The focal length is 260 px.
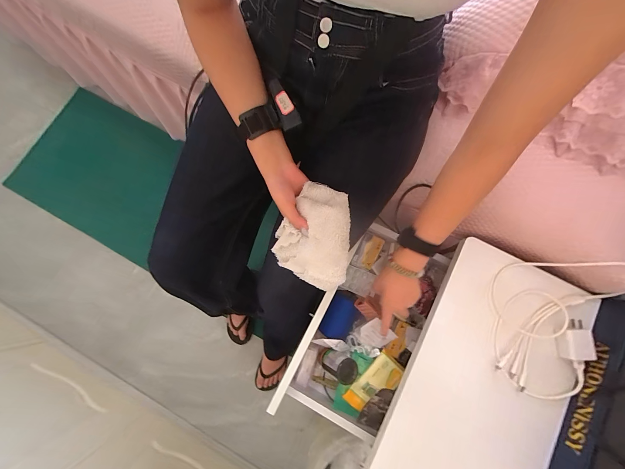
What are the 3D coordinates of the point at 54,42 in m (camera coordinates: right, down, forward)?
(-0.777, -0.578, 0.791)

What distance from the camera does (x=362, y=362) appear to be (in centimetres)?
55.2

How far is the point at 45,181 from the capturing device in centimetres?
101.4

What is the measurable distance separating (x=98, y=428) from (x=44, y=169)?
961 millimetres

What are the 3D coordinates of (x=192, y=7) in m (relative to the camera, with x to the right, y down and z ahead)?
(-0.145, -0.275, 0.318)

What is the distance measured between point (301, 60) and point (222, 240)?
0.32 metres

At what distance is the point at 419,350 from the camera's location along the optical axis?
0.46 m

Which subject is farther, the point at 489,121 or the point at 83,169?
the point at 83,169

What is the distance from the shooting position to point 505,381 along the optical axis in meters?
0.46

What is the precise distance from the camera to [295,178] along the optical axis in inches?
15.86

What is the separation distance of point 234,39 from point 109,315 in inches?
37.49

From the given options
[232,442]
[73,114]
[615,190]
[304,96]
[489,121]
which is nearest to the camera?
[489,121]

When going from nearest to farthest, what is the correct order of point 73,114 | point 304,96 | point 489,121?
point 489,121, point 304,96, point 73,114

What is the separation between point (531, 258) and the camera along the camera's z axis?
486mm

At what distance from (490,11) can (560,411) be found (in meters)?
0.67

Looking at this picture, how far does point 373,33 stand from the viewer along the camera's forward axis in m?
0.33

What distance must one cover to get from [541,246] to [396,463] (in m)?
0.45

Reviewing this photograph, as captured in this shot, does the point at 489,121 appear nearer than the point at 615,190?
Yes

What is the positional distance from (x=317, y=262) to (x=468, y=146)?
0.24m

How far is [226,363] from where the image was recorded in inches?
36.92

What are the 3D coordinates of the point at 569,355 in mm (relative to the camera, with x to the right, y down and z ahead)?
(435, 205, 444)

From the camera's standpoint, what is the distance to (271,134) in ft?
1.24

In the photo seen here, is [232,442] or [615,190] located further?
[232,442]
